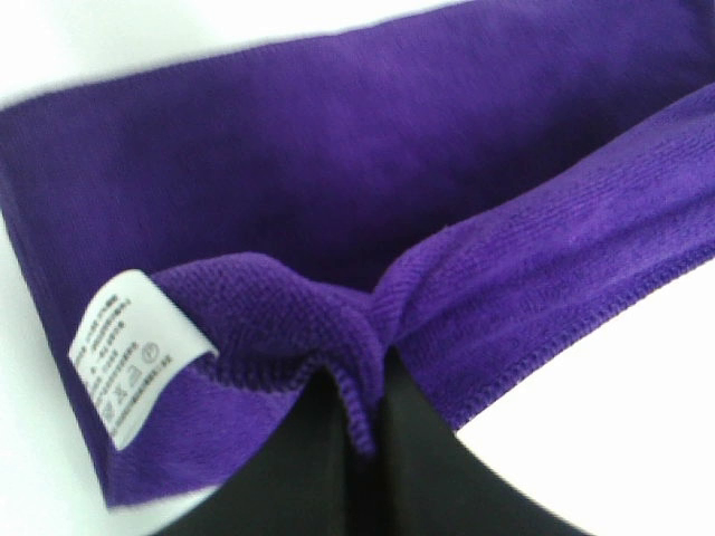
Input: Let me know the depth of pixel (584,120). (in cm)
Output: 23.2 cm
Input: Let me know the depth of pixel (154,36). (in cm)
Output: 20.7 cm
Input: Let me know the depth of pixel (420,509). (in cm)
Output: 6.4 cm
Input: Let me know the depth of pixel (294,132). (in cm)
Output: 21.0 cm
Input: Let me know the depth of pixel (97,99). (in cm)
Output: 19.9 cm
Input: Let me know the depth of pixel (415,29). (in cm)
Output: 22.6 cm
